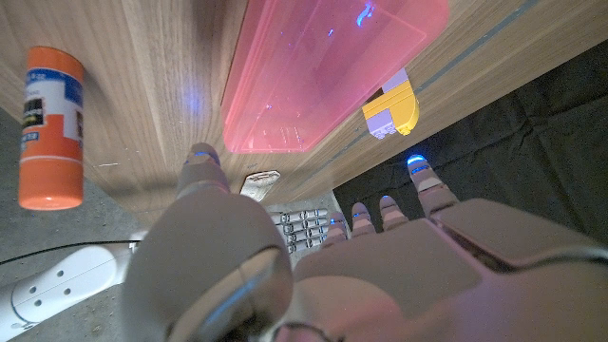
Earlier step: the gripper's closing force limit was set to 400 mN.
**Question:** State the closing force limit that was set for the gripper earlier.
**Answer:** 400 mN

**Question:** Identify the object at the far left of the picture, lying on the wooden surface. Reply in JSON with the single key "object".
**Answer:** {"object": "glue stick"}

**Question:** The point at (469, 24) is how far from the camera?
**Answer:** 23 centimetres

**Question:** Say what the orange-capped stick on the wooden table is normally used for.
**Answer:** Gluing paper together

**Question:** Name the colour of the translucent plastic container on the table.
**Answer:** Pink

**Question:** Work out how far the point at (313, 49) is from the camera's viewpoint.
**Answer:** 21 centimetres

